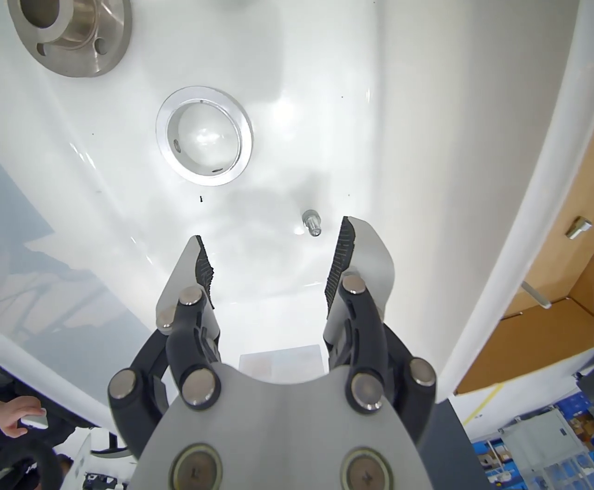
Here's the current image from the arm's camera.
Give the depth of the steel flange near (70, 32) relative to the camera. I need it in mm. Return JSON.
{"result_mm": 83}
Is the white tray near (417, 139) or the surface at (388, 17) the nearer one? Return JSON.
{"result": "surface at (388, 17)"}
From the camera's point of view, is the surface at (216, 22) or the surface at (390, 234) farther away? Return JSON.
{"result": "surface at (390, 234)"}
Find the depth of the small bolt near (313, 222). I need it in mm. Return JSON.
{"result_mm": 151}
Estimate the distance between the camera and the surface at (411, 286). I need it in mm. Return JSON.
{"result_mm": 208}
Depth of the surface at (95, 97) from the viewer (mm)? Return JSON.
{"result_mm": 113}
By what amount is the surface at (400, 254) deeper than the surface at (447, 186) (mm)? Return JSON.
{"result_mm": 36}
